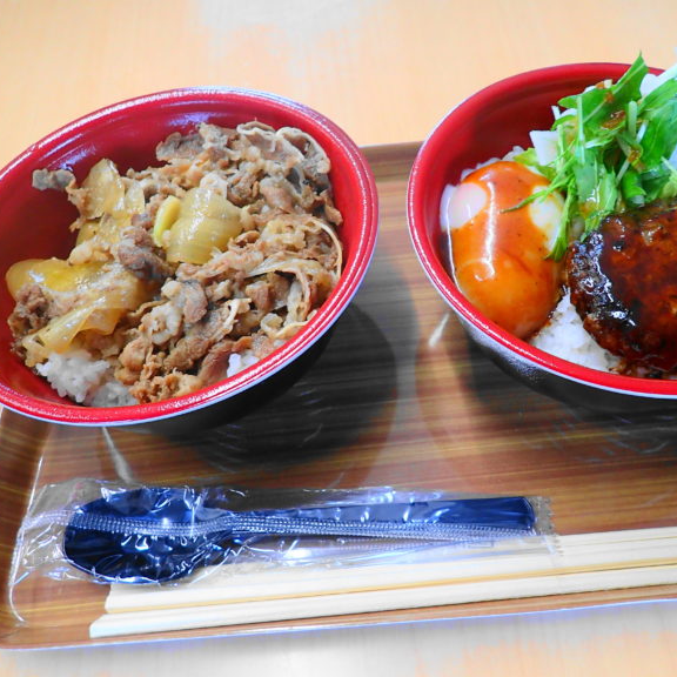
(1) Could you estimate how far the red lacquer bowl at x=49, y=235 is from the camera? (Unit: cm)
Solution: 34.6 cm.
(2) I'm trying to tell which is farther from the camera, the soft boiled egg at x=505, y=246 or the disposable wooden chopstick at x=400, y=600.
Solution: The soft boiled egg lies farther out.
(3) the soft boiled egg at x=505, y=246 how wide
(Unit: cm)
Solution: That'd be about 3.9 cm.
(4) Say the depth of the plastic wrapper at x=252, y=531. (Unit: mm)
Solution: 298 mm.
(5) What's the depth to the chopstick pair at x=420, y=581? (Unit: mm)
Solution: About 286 mm from the camera.
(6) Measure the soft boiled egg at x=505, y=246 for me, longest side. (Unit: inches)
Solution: I make the soft boiled egg at x=505, y=246 about 2.6 in.
